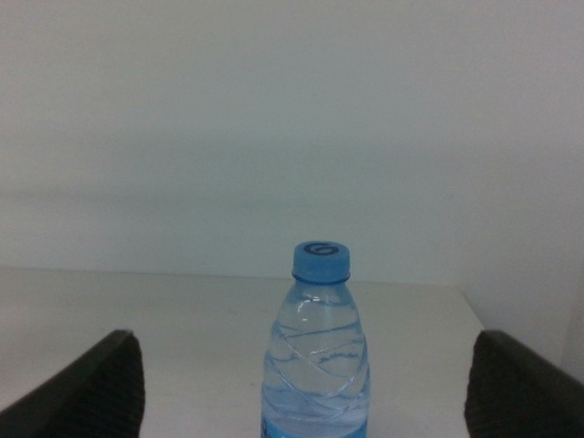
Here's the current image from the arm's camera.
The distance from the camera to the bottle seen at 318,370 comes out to 29.9 cm.
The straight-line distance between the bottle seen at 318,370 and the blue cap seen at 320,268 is 5.5 cm.
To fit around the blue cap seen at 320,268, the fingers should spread 3.0 cm.
